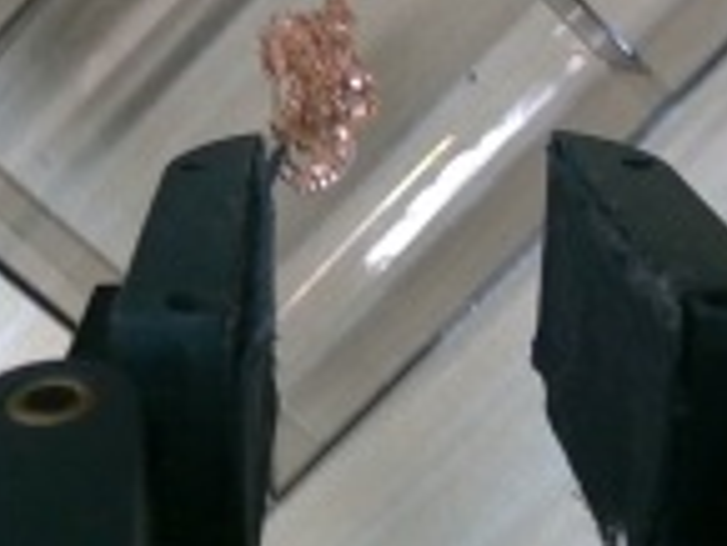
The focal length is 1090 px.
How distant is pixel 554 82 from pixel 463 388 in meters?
0.054

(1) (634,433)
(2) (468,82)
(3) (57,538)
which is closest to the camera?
(3) (57,538)

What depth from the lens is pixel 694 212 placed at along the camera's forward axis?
89 millimetres

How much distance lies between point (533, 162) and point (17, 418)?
12.5 cm

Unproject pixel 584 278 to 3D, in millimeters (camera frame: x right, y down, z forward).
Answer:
(19, 0, 95)

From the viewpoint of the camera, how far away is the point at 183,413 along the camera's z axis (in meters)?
0.075

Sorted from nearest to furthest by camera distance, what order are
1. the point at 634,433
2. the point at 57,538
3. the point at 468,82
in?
the point at 57,538, the point at 634,433, the point at 468,82

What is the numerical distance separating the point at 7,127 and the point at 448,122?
7.4cm

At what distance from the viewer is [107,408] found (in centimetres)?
7.2

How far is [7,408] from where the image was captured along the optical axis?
0.236 feet

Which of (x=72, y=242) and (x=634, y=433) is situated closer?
(x=634, y=433)

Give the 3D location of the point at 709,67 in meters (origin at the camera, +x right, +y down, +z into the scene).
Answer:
(0.057, -0.034, 0.179)

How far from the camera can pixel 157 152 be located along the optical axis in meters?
0.182

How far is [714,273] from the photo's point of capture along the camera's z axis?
0.259 ft

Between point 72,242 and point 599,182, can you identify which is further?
point 72,242

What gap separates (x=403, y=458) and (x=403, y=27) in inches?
2.90

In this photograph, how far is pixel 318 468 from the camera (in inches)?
7.59

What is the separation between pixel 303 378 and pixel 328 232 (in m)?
0.025

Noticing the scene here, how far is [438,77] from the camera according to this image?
179mm

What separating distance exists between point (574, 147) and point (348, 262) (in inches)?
3.32

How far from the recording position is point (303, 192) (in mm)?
183

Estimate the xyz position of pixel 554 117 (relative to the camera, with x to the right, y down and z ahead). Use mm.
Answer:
(32, -26, 181)
